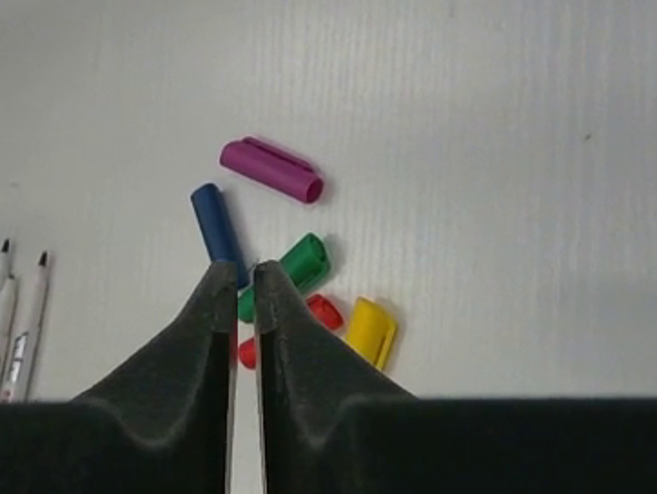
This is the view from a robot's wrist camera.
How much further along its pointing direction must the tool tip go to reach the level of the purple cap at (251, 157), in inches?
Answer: 3.8 in.
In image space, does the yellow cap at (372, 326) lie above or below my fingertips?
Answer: Below.
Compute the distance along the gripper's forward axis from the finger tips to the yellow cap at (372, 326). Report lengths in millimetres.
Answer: 30 mm.
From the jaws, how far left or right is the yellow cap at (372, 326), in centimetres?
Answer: Right: 4.1 cm.
